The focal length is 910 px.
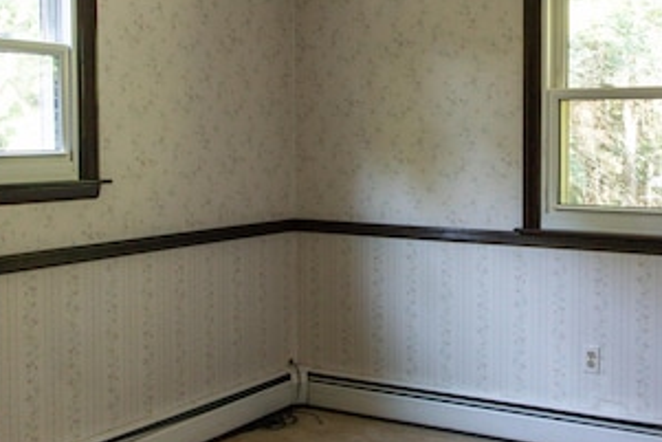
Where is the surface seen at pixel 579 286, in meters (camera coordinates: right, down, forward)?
(1.08, 0.29, 3.89)

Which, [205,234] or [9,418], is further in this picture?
[205,234]

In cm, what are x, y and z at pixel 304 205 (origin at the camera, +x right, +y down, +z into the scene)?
(-13, -8, 470)

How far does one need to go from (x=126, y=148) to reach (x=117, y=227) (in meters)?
0.32

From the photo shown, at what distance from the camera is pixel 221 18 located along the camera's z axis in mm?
4228

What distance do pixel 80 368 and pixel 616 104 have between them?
7.89 ft

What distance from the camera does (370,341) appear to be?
454 centimetres

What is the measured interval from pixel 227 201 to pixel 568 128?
1597mm

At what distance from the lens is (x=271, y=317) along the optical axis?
4623mm

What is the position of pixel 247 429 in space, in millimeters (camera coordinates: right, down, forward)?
(-372, 959, 4348)

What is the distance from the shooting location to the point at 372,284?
451 cm

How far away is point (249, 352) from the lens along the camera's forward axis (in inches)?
177

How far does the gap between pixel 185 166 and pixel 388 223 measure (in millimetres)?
997

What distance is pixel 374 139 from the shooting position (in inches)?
175

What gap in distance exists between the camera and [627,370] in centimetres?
379

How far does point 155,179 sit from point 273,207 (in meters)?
0.80

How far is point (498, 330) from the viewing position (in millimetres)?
4147

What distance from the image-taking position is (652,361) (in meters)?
3.72

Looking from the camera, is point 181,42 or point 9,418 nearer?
point 9,418

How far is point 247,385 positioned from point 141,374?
0.67 m

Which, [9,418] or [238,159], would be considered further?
[238,159]
